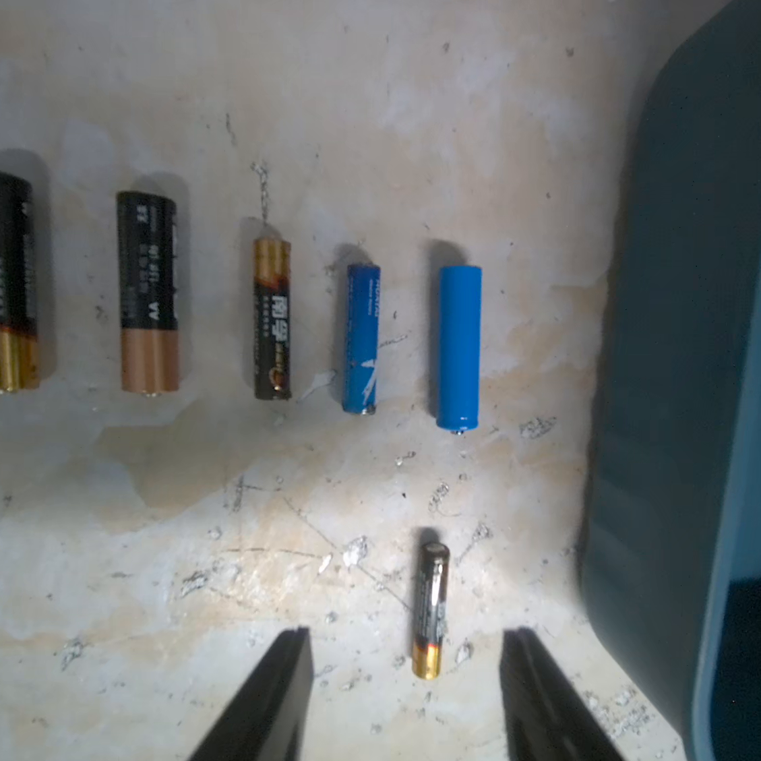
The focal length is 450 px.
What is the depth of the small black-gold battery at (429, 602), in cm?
14.8
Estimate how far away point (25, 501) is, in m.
0.126
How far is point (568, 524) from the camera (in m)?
0.175
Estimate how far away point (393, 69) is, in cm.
13.8
